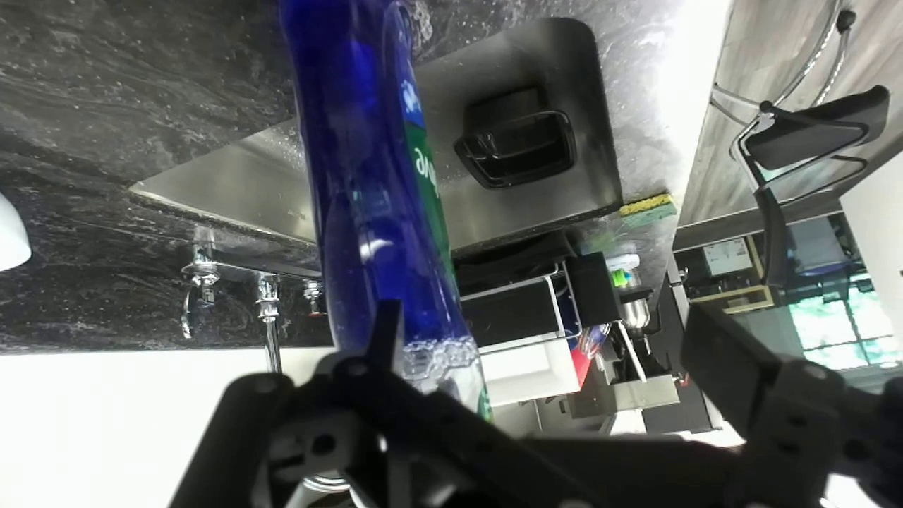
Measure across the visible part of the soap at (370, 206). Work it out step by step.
Real size ≈ 4.9 cm
Endpoints: (315, 218), (437, 193)
Size in pixels = √((437 - 315)² + (218 - 193)²) = 125 px
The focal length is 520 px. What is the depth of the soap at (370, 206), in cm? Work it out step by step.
Depth = focal length · real size / size in pixels = 520 · 4.9 / 125 = 20.4 cm
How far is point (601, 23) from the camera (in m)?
0.319
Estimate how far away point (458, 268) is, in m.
0.876
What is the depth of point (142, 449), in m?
0.532
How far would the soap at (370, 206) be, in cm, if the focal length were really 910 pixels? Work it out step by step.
Depth = focal length · real size / size in pixels = 910 · 4.9 / 125 = 35.7 cm
